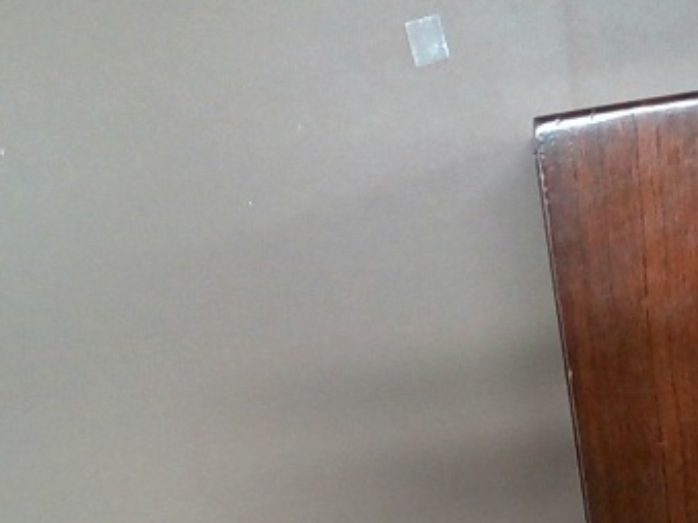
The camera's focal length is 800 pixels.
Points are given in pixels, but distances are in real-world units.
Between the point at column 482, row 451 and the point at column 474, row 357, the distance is 7 cm.
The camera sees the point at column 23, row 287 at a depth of 63 cm.
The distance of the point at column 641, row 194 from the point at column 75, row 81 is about 42 cm.
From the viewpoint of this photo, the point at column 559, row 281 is 34 cm away.
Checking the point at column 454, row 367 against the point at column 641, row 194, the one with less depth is the point at column 641, row 194.
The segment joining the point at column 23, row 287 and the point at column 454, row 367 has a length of 32 cm.
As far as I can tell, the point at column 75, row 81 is 60 cm from the camera.
